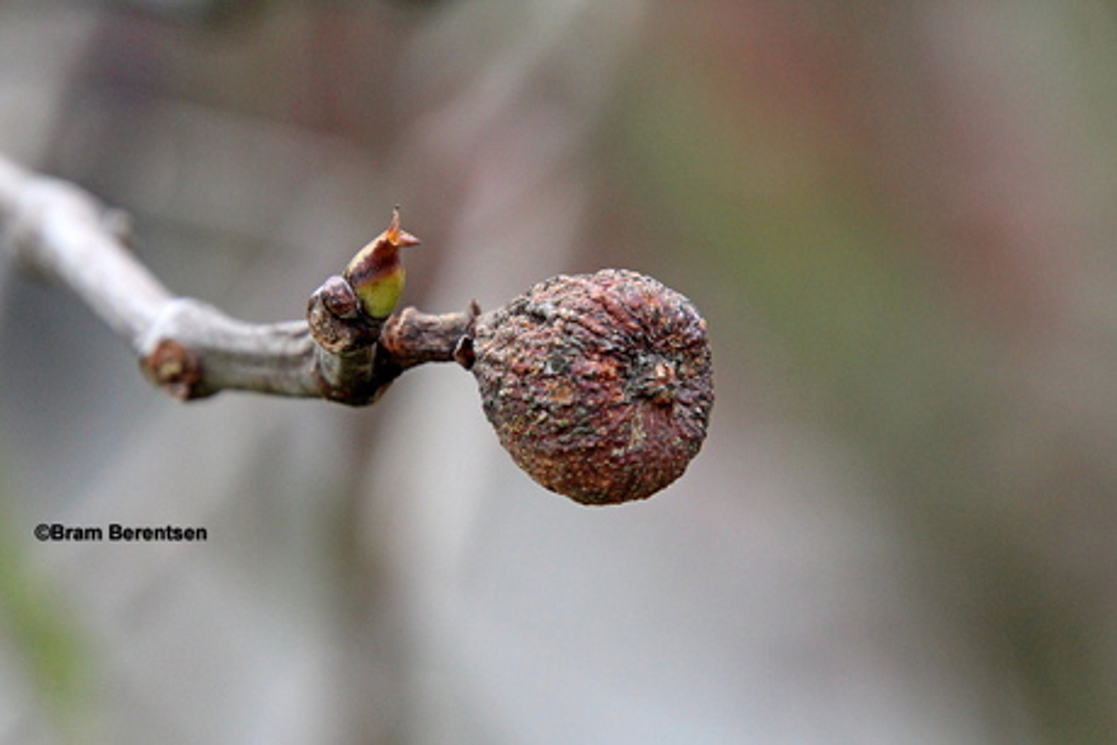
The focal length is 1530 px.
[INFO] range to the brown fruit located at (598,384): 14 centimeters
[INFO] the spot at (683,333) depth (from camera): 15 centimeters
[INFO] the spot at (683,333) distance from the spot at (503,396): 2 centimeters
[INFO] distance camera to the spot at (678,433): 15 centimeters
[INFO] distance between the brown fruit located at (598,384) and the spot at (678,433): 1 centimeter
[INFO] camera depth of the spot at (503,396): 14 centimeters
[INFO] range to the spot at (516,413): 14 centimeters
